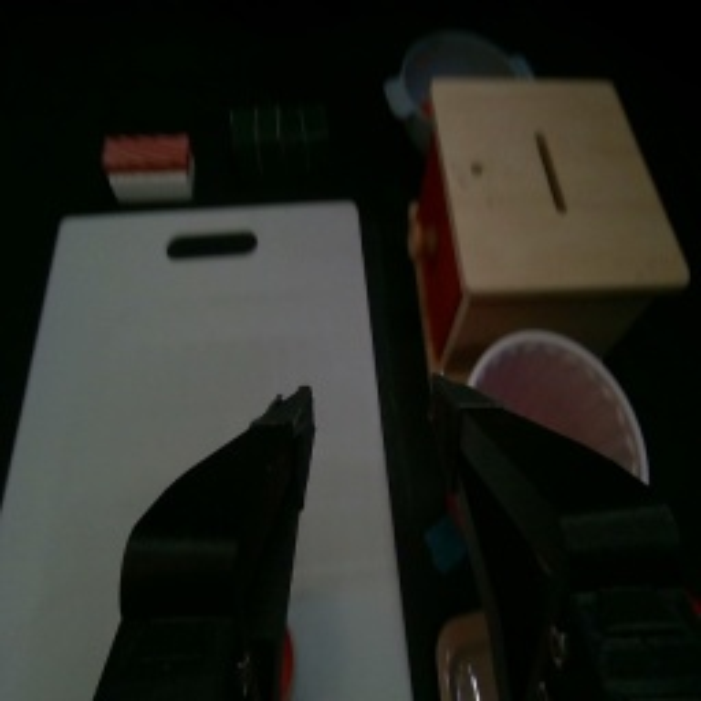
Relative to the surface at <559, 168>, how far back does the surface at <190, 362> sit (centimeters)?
My estimate is 4.3 cm.
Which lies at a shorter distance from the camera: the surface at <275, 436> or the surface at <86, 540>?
Going with the surface at <275, 436>.
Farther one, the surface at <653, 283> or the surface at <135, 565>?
The surface at <653, 283> is the farther one.
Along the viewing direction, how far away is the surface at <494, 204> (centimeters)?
I'd estimate 25.3 cm.
